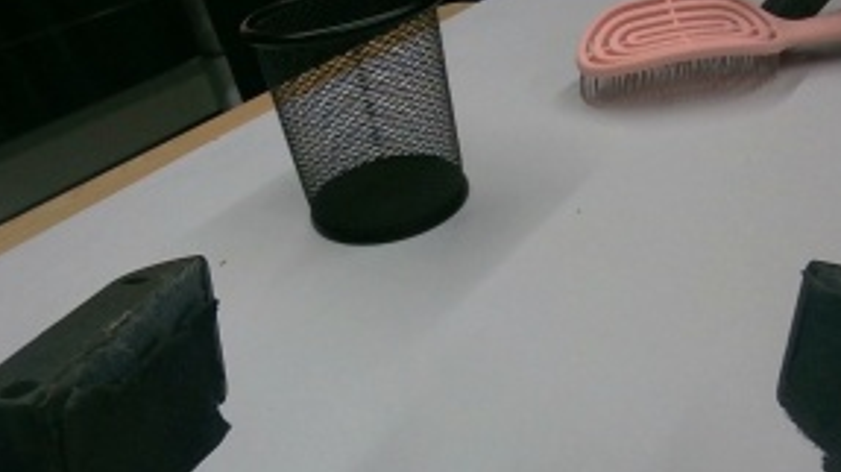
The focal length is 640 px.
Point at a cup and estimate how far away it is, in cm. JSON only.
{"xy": [347, 45], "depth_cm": 24.8}
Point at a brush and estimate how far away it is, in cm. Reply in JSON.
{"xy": [669, 42], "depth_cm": 38.2}
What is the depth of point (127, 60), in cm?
164.8
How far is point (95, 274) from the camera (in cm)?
32.8
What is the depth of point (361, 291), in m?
0.276
